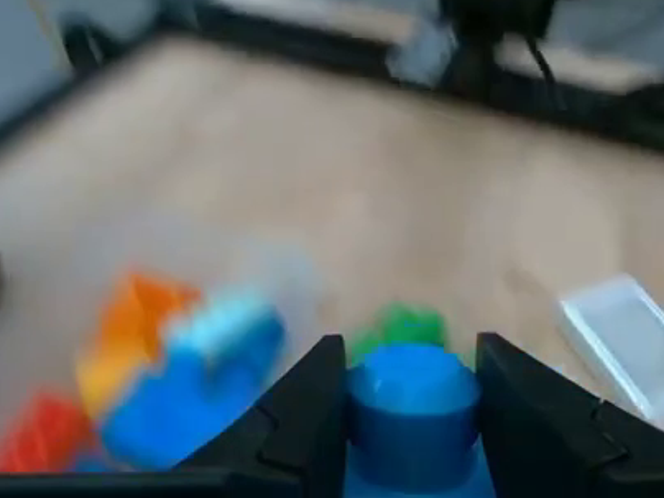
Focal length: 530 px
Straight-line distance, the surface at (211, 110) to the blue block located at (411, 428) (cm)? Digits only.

51.0

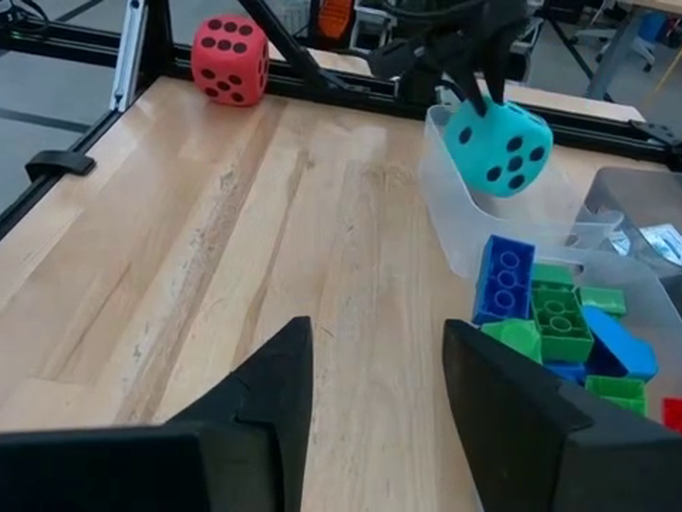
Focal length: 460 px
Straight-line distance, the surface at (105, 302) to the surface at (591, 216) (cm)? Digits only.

43.5

